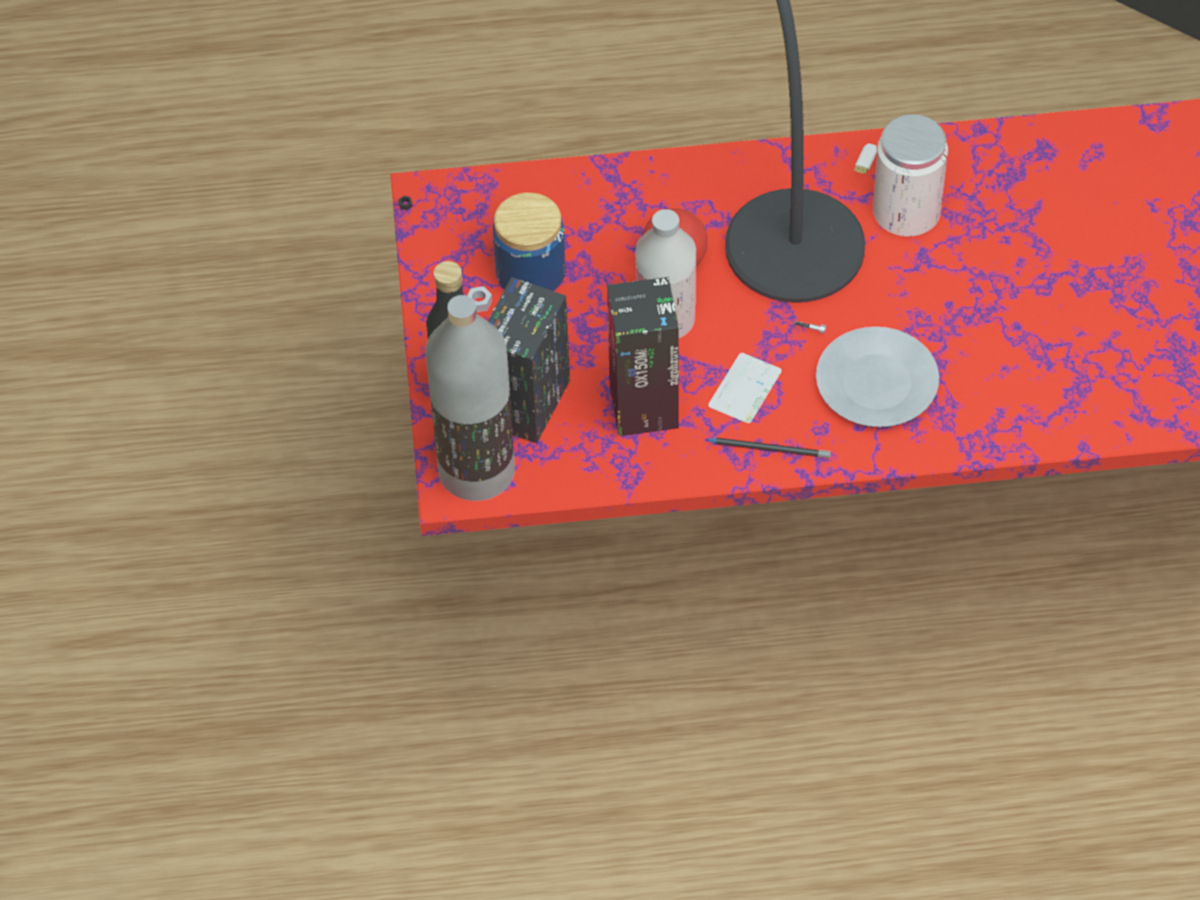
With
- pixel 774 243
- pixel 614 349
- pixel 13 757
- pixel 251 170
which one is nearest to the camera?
pixel 614 349

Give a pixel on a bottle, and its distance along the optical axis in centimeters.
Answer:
(470, 404), 343.0 centimeters

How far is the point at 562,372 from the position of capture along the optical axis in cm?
363.4

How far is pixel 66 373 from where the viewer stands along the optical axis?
447.4 centimetres

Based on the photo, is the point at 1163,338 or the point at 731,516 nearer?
the point at 1163,338

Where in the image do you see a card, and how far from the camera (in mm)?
(745,388), 3669 mm

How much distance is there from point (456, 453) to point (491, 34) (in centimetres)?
145.3

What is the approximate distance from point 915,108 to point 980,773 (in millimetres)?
1127

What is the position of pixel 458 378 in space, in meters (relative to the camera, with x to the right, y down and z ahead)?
(-0.152, -0.077, 3.395)

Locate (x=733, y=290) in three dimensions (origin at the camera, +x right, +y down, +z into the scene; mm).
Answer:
(159, -190, 3751)

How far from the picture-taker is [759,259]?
375.4 centimetres

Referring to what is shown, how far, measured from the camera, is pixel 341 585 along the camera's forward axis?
4.267 metres

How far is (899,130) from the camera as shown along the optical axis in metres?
3.704

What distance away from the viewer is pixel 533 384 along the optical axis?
3533 mm

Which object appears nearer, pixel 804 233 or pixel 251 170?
pixel 804 233

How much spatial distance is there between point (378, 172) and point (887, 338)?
121.7 centimetres

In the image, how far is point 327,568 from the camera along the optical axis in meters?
4.282

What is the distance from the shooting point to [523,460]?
3.619 m

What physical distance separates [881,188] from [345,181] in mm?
1166
